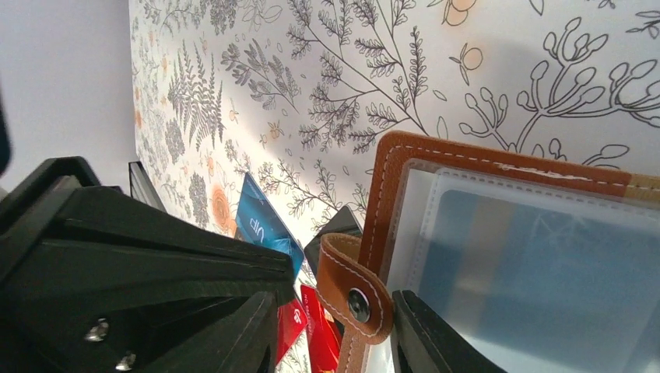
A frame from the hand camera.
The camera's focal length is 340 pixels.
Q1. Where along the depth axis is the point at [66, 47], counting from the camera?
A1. 47.0 cm

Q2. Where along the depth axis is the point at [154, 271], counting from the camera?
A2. 10.2 cm

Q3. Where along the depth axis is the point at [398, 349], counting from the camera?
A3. 8.7 cm

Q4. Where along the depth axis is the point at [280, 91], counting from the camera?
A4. 19.9 cm

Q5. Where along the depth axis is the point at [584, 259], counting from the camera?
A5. 7.4 cm

